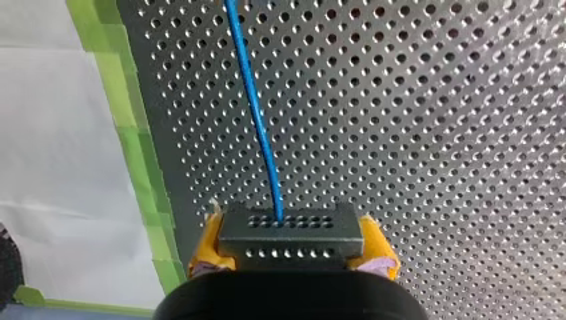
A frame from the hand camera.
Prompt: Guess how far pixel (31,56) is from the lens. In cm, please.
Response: about 41.5 centimeters

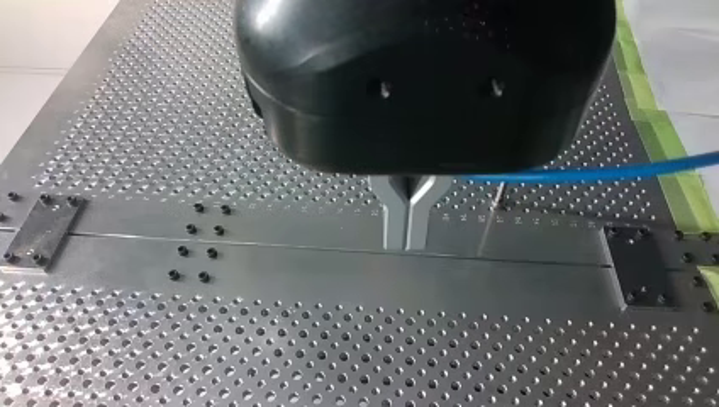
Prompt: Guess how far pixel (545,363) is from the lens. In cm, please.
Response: about 46.8 centimeters

